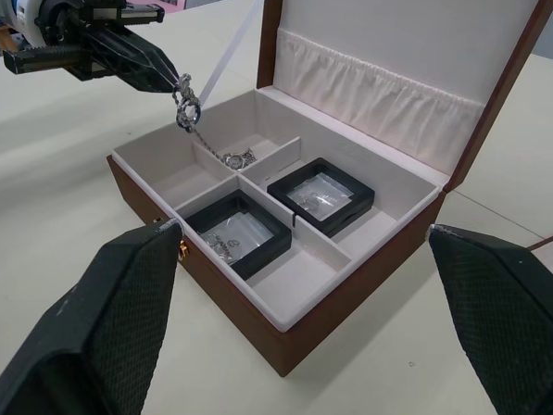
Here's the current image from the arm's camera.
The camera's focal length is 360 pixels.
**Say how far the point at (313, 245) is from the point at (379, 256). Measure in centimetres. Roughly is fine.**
6 cm

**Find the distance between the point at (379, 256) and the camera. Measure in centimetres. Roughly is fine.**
24 cm

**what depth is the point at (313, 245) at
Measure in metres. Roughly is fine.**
0.28 m

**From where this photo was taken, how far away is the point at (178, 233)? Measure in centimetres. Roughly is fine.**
10 cm

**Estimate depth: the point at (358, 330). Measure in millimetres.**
248 mm

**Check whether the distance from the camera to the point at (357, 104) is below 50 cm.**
yes

